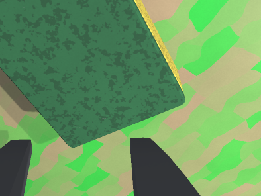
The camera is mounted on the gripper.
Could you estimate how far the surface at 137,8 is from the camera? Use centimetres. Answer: 14.5 cm
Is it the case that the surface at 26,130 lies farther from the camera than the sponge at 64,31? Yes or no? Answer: Yes
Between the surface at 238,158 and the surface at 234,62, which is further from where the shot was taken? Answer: The surface at 238,158
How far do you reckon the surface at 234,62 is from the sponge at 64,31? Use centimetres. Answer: 10.3 cm
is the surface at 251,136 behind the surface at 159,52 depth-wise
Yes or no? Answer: Yes
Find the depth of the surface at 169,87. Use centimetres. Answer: 16.9 cm
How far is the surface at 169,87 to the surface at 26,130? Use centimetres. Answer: 11.2 cm
